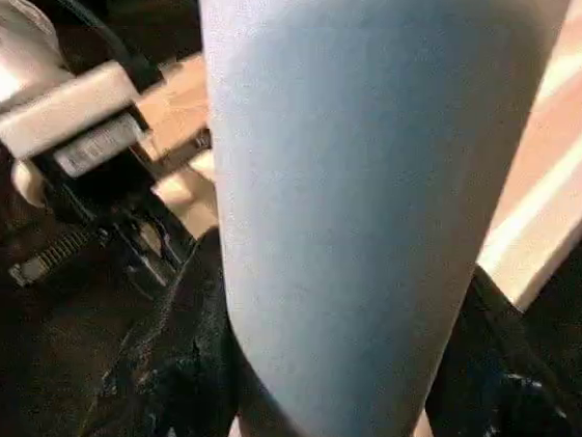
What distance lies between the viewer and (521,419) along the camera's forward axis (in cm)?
5.9

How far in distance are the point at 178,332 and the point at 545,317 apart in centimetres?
21.6

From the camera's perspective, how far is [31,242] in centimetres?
29.8

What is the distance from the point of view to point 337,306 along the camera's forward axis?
5.7 centimetres

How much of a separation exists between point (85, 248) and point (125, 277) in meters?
0.046

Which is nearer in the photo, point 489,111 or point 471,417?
point 489,111

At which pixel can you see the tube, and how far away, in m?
[376,201], 0.048 m

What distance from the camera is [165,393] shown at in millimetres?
55

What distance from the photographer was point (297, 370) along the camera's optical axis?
0.065 m

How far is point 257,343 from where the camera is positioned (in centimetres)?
6.6

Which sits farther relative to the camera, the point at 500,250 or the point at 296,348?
the point at 500,250

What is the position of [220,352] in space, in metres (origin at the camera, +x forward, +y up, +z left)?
(0.067, -0.022, 0.012)

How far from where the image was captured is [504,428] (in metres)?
0.061

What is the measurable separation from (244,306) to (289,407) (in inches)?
0.80

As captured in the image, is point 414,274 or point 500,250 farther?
point 500,250

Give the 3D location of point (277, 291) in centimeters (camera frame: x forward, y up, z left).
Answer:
(5.8, -1.0, 0.2)

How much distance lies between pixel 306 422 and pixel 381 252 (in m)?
0.037

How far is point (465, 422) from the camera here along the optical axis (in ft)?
0.228
